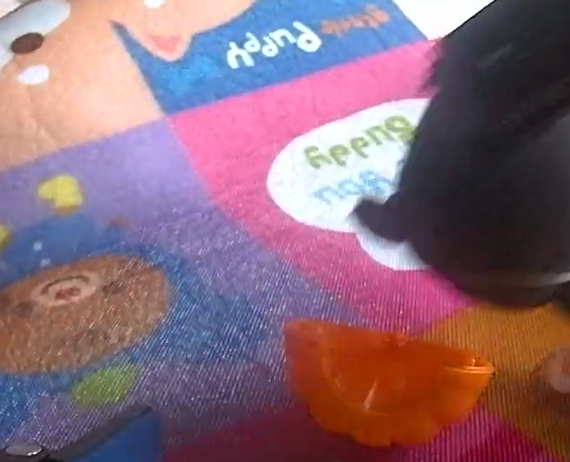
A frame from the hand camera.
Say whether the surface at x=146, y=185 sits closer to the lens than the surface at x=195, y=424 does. Nope
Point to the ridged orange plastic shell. x=382, y=381
